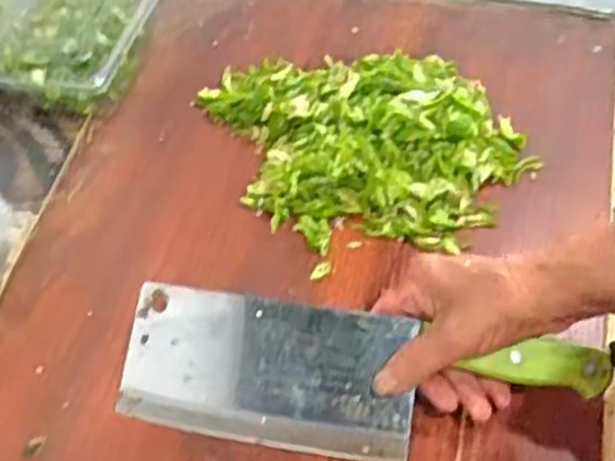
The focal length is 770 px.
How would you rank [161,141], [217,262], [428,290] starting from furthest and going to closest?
[161,141] → [217,262] → [428,290]

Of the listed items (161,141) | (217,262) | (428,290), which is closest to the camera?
(428,290)

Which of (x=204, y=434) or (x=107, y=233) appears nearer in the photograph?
(x=204, y=434)

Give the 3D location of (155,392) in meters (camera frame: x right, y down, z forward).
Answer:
(-0.093, 0.100, 0.470)

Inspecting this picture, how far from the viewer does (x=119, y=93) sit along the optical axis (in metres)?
0.616

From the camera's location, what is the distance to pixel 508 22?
651 millimetres

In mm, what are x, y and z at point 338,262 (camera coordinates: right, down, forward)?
(21, 22, 525)

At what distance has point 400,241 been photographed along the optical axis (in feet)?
1.760

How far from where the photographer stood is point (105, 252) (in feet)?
1.739

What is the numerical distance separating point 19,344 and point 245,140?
0.219 m

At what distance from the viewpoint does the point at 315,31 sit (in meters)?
0.665

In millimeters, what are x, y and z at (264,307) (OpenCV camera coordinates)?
(-27, 48, 473)

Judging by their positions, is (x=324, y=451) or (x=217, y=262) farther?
(x=217, y=262)

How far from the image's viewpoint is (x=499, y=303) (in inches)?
16.36

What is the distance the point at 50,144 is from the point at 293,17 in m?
0.231

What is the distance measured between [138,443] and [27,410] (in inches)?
2.88

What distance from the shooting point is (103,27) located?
61.3 centimetres

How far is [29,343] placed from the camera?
49.5cm

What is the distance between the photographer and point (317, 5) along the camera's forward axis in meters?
0.669

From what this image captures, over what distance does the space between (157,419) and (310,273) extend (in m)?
0.139

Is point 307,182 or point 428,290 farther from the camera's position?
point 307,182

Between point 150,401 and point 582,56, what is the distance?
17.57 inches

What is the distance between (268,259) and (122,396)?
135 mm
